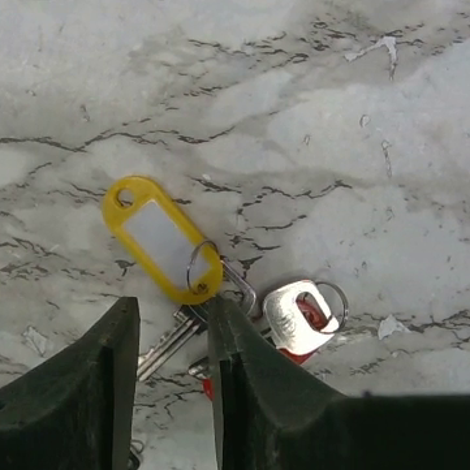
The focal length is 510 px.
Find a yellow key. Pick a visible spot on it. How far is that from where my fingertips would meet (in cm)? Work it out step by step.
Where the fingertips would meet: pixel (172, 307), depth ~ 14.9 cm
Yellow key: pixel (143, 216), depth ~ 16.9 cm
Forward = object depth - fingertip depth = 16.9 - 14.9 = 2.0 cm
Right of the fingertips ~ -1.1 cm
Down from the fingertips ~ -2.7 cm
Total distance = sqrt(forward**2 + right**2 + down**2) = sqrt(2.0**2 + (-1.1)**2 + (-2.7)**2) = 3.5 cm
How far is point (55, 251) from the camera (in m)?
0.17
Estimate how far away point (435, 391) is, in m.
0.18
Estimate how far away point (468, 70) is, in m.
0.16
